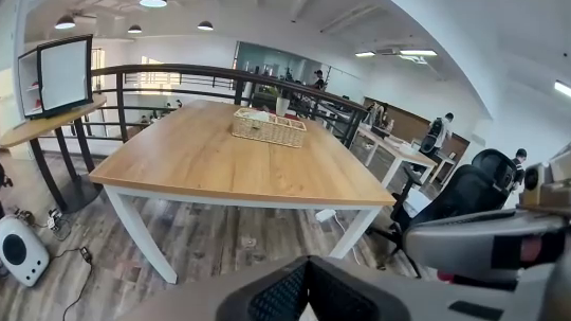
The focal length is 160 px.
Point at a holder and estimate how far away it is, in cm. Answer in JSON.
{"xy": [270, 127], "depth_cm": 62.0}
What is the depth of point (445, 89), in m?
3.267
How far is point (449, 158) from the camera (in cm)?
337.5
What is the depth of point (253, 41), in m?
4.433
